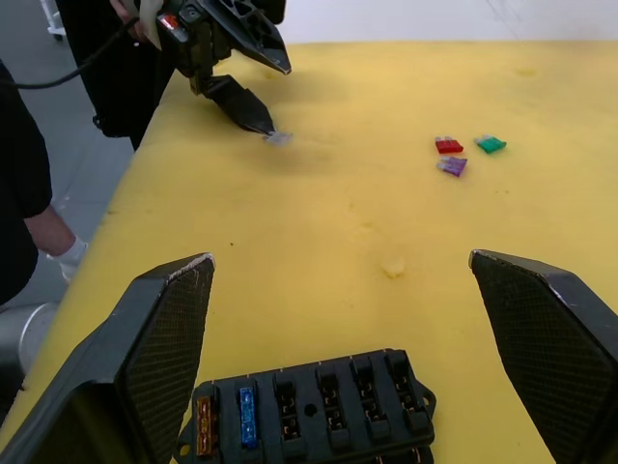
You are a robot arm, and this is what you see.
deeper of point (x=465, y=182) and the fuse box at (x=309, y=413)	point (x=465, y=182)
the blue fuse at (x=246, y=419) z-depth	141 millimetres
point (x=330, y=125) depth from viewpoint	316 millimetres
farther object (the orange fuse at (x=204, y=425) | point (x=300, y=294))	point (x=300, y=294)
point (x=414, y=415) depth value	142 millimetres
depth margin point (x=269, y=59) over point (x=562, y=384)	195 millimetres
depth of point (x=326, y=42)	425 millimetres
